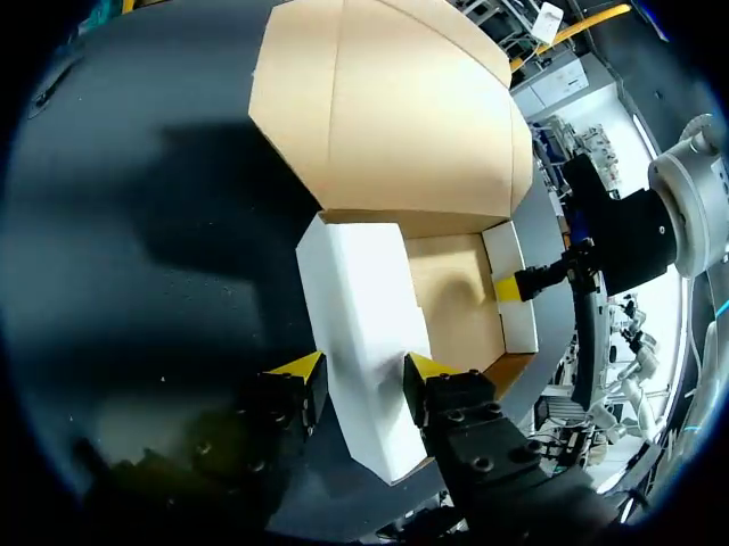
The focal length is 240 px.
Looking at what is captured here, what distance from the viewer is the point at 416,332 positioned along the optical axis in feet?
0.383

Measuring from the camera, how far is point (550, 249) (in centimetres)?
37.2

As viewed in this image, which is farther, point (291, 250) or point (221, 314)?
point (291, 250)

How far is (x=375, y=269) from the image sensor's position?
0.109m

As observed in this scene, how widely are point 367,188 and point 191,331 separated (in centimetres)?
11.0

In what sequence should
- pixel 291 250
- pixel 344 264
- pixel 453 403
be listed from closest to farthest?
pixel 453 403
pixel 344 264
pixel 291 250

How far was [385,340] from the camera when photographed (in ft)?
0.348

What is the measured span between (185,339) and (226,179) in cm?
9.2

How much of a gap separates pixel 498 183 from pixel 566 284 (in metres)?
0.452

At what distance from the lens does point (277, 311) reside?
0.119 m

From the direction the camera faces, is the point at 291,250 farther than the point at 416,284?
No

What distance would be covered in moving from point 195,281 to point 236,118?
113mm

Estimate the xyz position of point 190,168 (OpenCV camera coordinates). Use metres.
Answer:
(-0.104, -0.058, 0.106)

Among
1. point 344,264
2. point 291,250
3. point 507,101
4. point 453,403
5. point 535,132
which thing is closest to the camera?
point 453,403

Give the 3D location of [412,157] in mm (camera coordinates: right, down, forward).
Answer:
(23, -55, 111)

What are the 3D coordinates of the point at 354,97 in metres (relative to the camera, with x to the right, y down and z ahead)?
(-0.005, -0.076, 0.088)

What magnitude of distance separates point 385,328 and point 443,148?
0.105 meters

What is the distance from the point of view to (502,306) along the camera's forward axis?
8.40 inches

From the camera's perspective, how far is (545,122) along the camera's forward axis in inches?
112.22

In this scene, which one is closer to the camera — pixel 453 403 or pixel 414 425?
pixel 453 403

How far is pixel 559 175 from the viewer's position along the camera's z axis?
1.130 m

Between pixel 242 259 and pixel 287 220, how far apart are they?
0.035 meters

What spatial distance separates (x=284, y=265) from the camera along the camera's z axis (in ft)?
0.415
